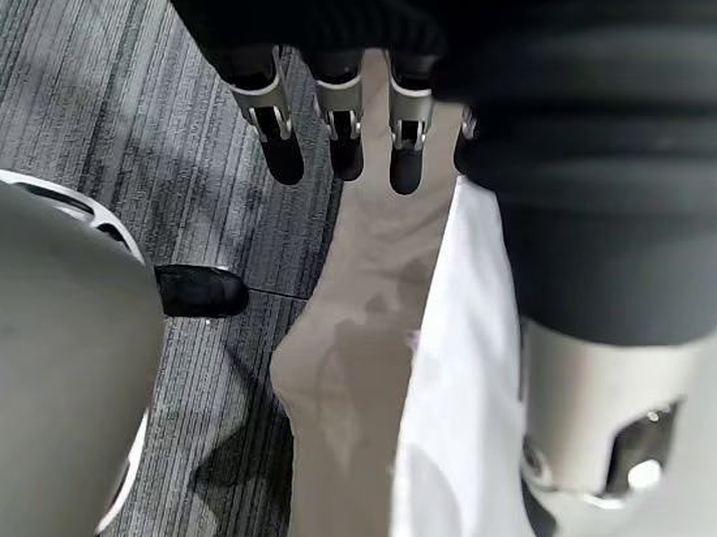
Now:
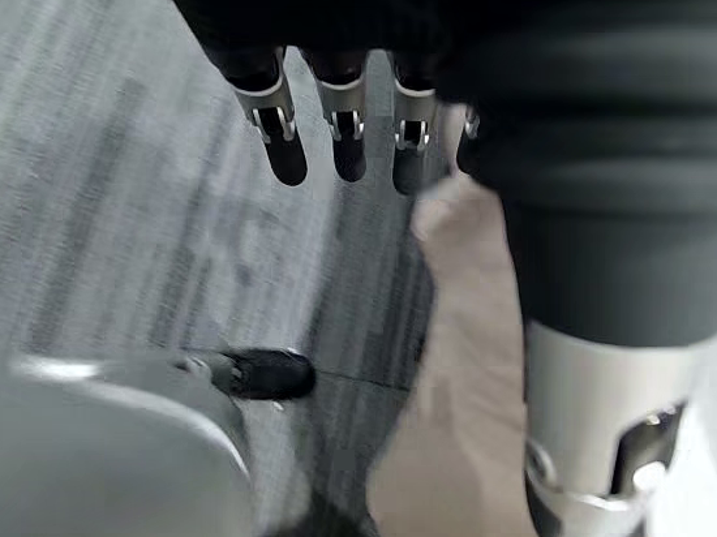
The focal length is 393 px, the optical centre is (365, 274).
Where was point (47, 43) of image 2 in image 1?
out of view
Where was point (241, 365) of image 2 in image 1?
[162, 278]
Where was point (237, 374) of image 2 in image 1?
[158, 286]
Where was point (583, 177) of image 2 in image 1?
on the gripper
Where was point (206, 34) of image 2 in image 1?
on the gripper
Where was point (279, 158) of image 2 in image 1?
on the gripper
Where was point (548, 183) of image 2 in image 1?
on the gripper
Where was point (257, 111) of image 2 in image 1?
on the gripper
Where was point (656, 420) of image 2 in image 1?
on the gripper
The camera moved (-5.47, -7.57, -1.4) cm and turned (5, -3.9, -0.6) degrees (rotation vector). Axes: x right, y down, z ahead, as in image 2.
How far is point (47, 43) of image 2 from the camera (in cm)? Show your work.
Same point in image 1: out of view, so can't triangulate
Depth ≈ 55.6 cm
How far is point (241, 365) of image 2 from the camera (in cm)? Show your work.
Same point in image 1: (162, 278)
Lens distortion: small
With the camera's turn undone = (162, 278) rotated by (-5, 3.9, 0.6) degrees = (194, 310)
Parallax in y = 310 − 365 = -55 px
Pixels from centre = 310 − 274 = 36 px
Depth = (focal length × move down − pixels from centre × move ahead) ÷ parallax = (393 × (-7.57) − 36 × (-1.4)) ÷ (-55) = (-2975.01 − (-50.4)) ÷ (-55) = -2924.61 ÷ (-55) = 53.2 cm
